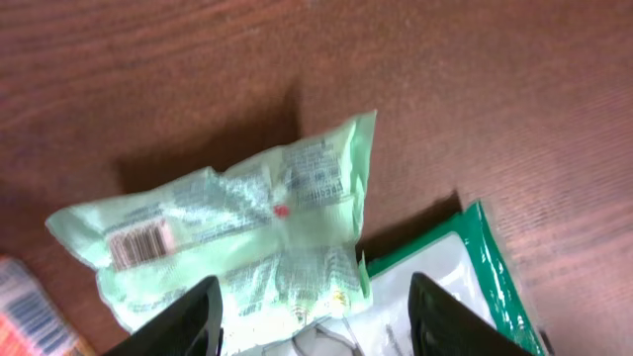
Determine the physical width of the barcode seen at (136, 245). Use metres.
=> 0.012 meters
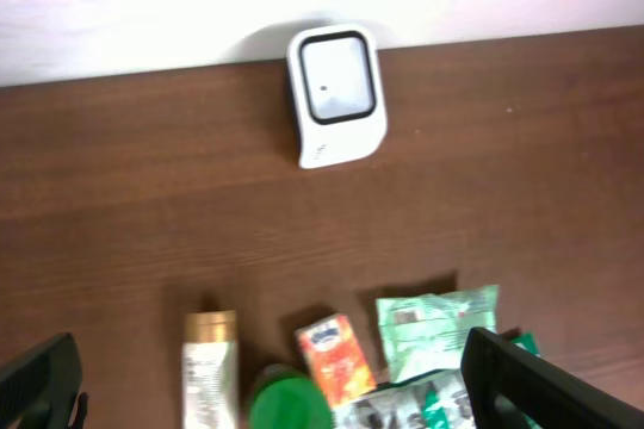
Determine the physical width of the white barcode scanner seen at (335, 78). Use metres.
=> 0.092 meters
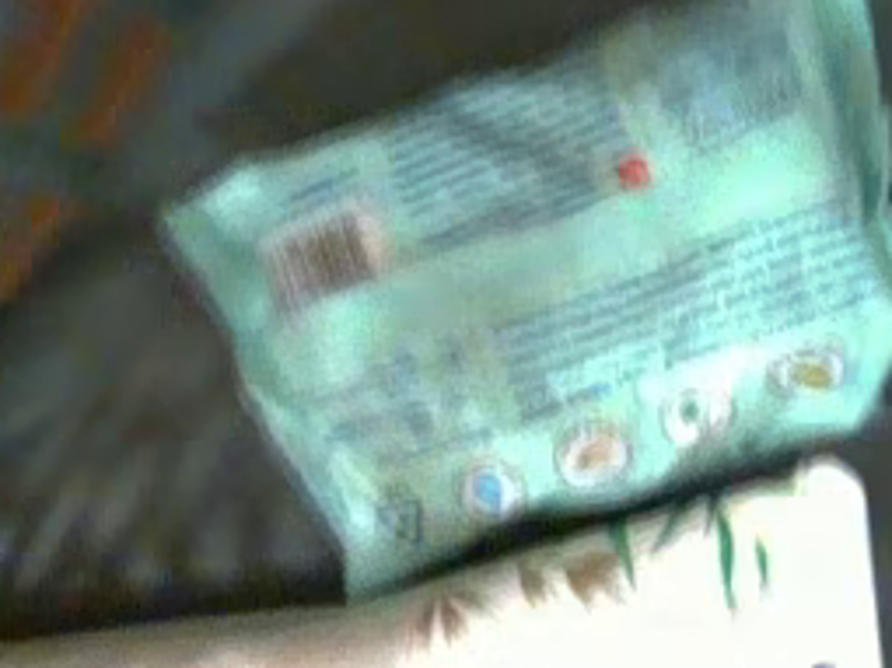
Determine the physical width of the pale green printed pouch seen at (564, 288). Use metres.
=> 0.073 meters
